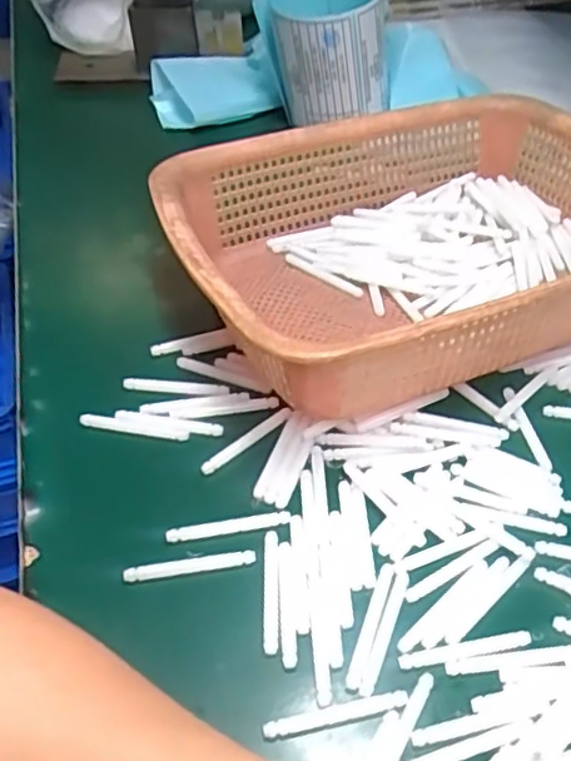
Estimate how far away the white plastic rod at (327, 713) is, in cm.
29.4
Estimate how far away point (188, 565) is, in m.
0.335
